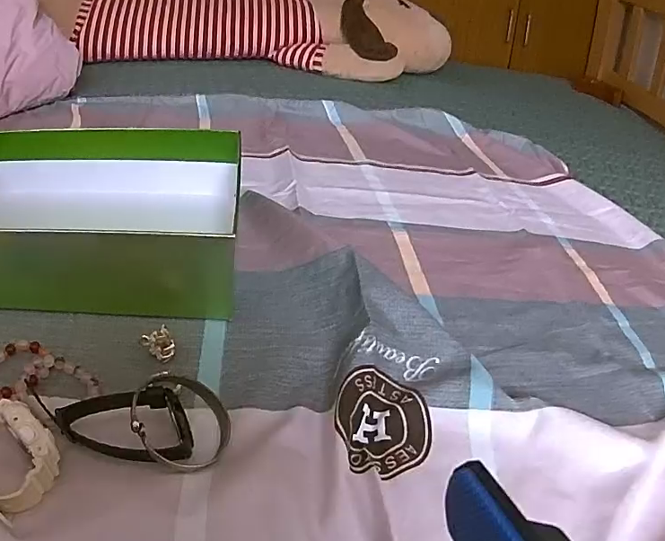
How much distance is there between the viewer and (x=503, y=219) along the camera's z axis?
2.003 ft

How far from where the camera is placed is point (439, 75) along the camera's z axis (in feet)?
4.010

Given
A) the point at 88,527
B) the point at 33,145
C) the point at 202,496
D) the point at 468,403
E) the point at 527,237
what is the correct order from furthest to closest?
the point at 527,237 > the point at 33,145 > the point at 468,403 > the point at 202,496 > the point at 88,527

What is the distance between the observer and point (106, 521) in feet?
0.803

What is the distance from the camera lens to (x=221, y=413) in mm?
314

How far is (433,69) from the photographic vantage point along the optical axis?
46.70 inches

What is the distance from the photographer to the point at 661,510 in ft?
0.979

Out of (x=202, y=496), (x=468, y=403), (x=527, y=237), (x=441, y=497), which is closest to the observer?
(x=202, y=496)

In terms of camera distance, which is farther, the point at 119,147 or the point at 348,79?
the point at 348,79

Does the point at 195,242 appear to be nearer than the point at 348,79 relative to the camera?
Yes

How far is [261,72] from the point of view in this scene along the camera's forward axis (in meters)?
1.032

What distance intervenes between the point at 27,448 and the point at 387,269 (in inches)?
12.96

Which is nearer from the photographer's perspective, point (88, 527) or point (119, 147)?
point (88, 527)

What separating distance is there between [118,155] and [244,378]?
29.1cm

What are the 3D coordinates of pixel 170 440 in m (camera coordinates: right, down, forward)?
(-0.091, 0.098, 0.297)

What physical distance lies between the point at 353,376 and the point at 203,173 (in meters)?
0.289

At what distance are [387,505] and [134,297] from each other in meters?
0.223

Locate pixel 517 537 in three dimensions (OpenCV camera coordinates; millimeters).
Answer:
(33, 44, 83)

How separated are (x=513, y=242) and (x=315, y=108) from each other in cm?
39.8

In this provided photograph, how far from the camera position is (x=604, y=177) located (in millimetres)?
841

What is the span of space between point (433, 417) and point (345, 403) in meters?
0.062

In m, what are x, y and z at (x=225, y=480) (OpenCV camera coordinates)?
(-0.055, 0.114, 0.281)

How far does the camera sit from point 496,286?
49.4cm
